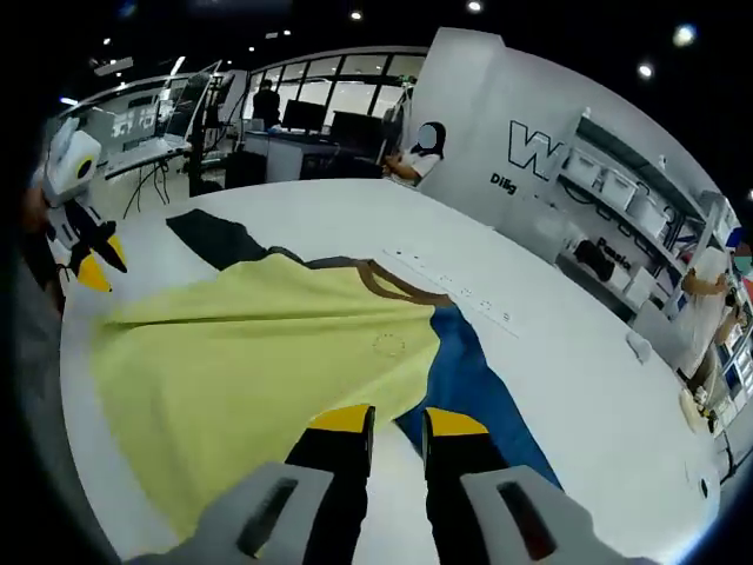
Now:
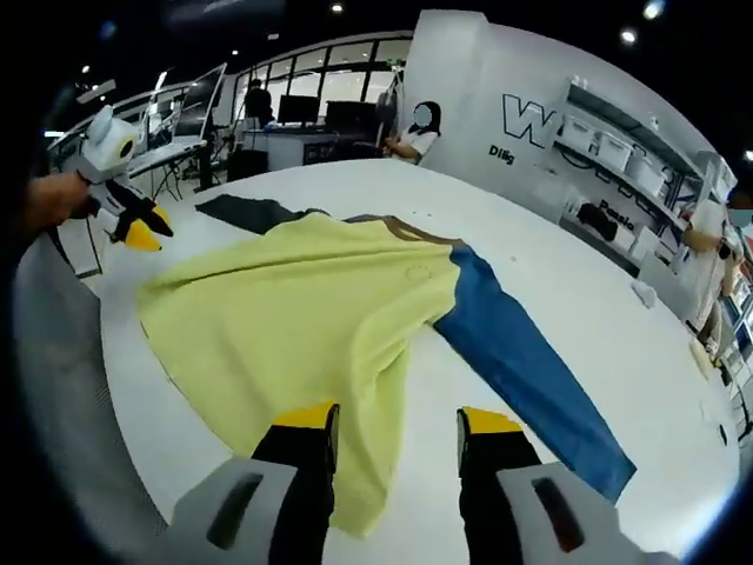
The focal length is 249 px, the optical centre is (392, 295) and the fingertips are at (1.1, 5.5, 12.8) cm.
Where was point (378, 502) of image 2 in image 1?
out of view
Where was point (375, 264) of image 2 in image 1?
[341, 328]
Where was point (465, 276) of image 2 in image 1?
[445, 349]
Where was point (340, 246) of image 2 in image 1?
[303, 302]
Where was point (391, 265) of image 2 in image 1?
[359, 331]
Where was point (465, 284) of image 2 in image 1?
[443, 360]
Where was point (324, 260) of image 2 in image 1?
[282, 320]
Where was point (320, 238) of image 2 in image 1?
[281, 289]
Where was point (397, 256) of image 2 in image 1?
[367, 319]
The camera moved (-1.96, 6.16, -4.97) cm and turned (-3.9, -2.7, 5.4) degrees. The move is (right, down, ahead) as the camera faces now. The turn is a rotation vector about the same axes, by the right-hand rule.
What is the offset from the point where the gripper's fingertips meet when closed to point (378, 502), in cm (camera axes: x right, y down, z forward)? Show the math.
Same point in image 1: out of view, so can't triangulate
Estimated depth ~ 11.6 cm
Right of the camera ~ -0.9 cm
Down from the camera ~ 13.0 cm
Offset = (right, down, depth) - fingertips = (-0.9, 13.0, 11.6) - (1.1, 5.5, 12.8) = (-2.0, 7.5, -1.2) cm
Between the fingers? no
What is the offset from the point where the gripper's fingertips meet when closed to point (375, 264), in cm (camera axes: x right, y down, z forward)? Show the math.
Same point in image 1: (341, 328)
Lens distortion: small
Corrected for the turn = (341, 328) rotated by (3.9, 2.7, -5.4) degrees = (356, 315)
Disparity in y = 315 - 264 = 51 px
Pixels from centre = 315 - 295 = 20 px
Depth = (focal length * move down - pixels from centre * move ahead) / disparity = (249 * 6.16 - 20 * (-4.97)) / 51 = (1533.84 - (-99.4)) / 51 = 1633.24 / 51 = 32.0 cm
Right of the camera = (x - centre x) * depth / focal length = (375 - 392) * 32.0 / 249 = -2.2 cm
Down from the camera = (y - centre y) * depth / focal length = (264 - 295) * 32.0 / 249 = -4.0 cm
Offset = (right, down, depth) - fingertips = (-2.2, -4.0, 32.0) - (1.1, 5.5, 12.8) = (-3.3, -9.5, 19.2) cm
Between the fingers? no
